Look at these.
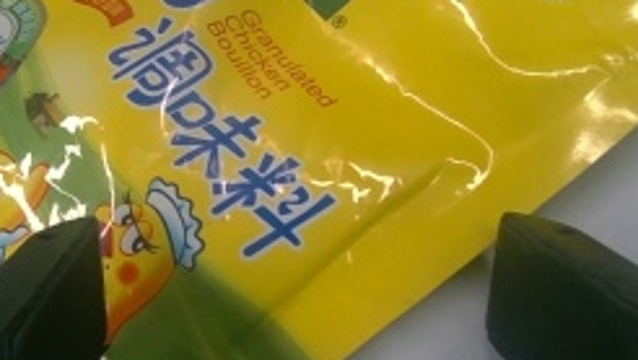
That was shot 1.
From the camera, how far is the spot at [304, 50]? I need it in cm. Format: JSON {"estimate_cm": 12.5}
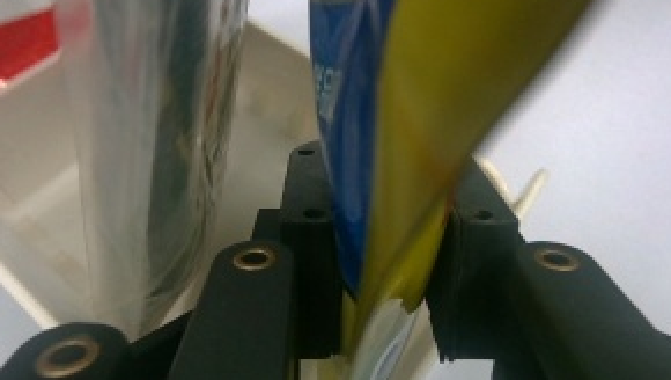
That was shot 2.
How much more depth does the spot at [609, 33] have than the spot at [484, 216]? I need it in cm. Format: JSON {"estimate_cm": 21.8}
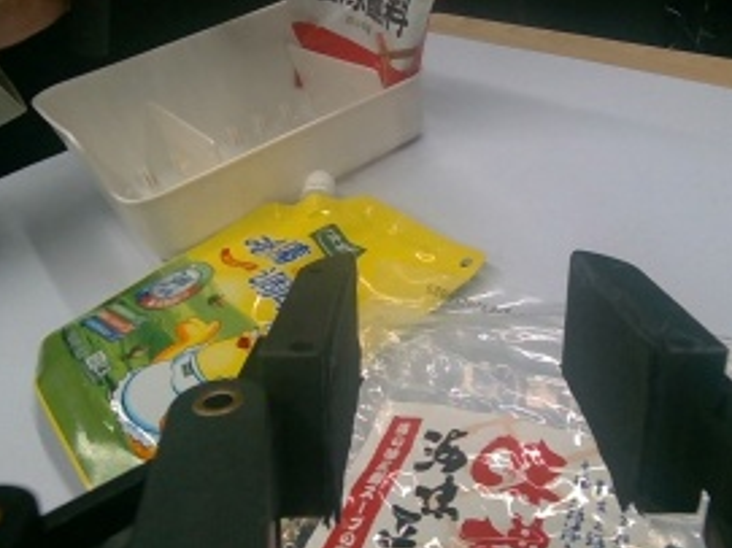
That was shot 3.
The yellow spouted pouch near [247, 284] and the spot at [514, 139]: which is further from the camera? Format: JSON {"estimate": "spot at [514, 139]"}
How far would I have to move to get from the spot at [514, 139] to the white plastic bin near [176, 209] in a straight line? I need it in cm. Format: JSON {"estimate_cm": 22.9}
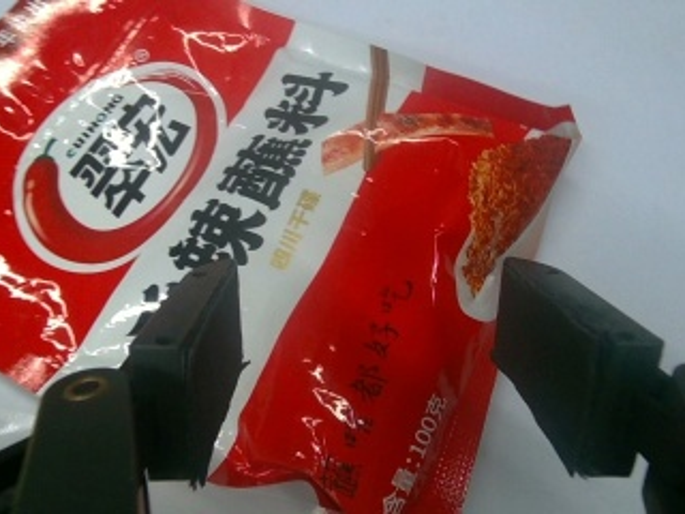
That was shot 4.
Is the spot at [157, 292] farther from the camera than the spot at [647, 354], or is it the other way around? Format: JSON {"estimate": "spot at [157, 292]"}
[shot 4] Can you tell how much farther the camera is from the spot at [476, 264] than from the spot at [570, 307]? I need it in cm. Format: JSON {"estimate_cm": 5.6}
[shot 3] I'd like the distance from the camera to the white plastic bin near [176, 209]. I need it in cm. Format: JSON {"estimate_cm": 34.6}
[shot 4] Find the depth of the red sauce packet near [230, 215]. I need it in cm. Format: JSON {"estimate_cm": 15.0}
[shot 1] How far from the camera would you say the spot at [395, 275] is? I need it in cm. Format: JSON {"estimate_cm": 10.4}
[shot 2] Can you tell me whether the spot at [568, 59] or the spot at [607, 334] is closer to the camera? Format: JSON {"estimate": "spot at [607, 334]"}
